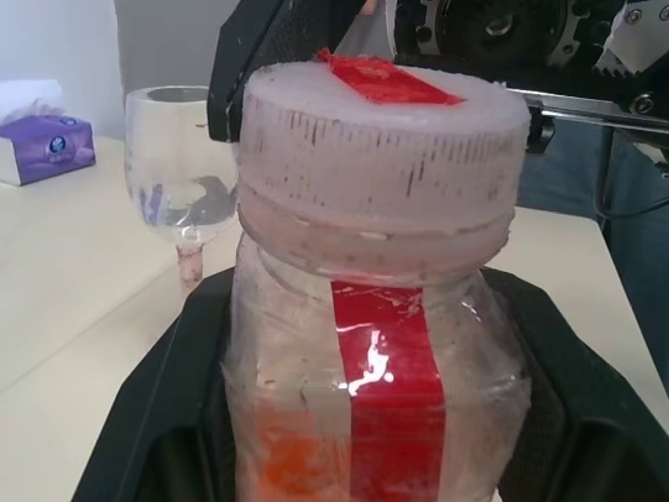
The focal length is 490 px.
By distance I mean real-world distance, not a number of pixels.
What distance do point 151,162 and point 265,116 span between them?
0.208 m

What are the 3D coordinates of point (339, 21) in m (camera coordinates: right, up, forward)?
(0.001, 0.060, 0.126)

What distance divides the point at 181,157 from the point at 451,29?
6.40 inches

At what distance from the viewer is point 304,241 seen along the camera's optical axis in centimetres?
6.1

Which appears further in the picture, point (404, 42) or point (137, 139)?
point (137, 139)

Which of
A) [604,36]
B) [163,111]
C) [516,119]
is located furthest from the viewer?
[163,111]

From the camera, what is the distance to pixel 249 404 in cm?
6.1

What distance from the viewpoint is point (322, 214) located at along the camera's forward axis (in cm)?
5.9

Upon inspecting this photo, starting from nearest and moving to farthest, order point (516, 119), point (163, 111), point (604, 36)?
1. point (516, 119)
2. point (604, 36)
3. point (163, 111)

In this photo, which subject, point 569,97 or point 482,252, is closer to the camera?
point 482,252

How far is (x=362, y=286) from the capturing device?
0.203 feet

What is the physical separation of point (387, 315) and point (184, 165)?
0.704 feet

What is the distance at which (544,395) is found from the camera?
0.210 feet

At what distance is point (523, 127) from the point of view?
62mm

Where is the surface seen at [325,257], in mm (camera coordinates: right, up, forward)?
(-1, -1, 61)

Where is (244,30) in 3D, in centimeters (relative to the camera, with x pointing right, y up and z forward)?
(-1.7, 4.2, 9.0)

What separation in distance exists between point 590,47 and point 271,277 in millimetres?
114

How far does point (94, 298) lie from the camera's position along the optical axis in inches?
14.72

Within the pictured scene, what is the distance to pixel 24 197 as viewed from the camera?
0.539m

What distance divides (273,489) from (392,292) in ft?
0.099

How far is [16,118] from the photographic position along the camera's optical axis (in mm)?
580

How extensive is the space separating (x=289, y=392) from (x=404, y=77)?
0.150 ft

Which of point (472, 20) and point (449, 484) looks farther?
point (472, 20)
